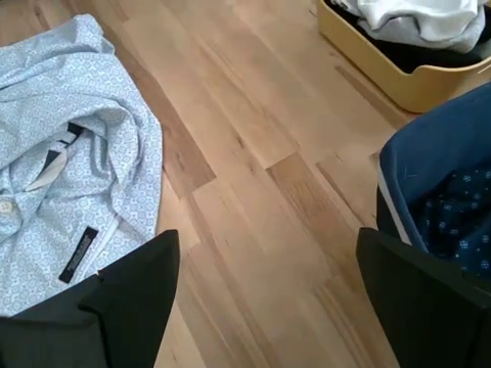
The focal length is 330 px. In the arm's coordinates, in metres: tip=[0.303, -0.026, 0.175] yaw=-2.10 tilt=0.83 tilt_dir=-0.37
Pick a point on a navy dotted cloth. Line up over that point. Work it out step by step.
Navy dotted cloth: pixel (489, 216)
Going straight down, the gripper lands at: (295, 308)
Error right in the image ≈ 0.130 m
Error up in the image ≈ 0.045 m
Image right, in the arm's axes = (cos(yaw), sin(yaw)) = (cos(-2.10), sin(-2.10)) = (-0.505, -0.863)
Image up, in the arm's axes = (-sin(yaw), cos(yaw)) = (0.863, -0.505)
Move = error right * image right + error up * image up = 0.130 * (-0.505, -0.863) + 0.045 * (0.863, -0.505) = (-0.027, -0.135) m
Target = tip + move = (0.303, -0.026) + (-0.027, -0.135) = (0.276, -0.161) m
Length of the move = sqrt((-0.027)^2 + (-0.135)^2) = 0.138 m
Lined up already (within 0.02 m)? 0.138 >= 0.02, so no
